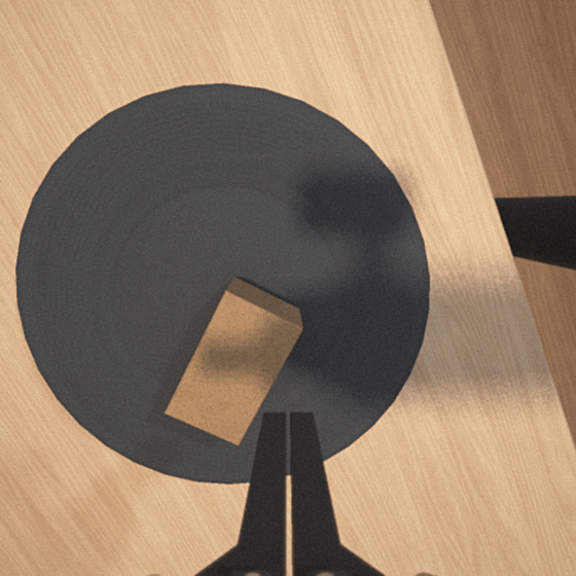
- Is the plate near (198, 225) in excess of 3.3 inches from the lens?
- yes
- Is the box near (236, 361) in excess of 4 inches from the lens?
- yes
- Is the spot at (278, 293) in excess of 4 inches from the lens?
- yes
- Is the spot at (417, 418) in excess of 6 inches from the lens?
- yes
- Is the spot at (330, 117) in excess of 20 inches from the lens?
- no
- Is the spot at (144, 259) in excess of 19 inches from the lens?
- no
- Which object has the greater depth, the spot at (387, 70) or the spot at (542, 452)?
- The spot at (542, 452) lies farther out.
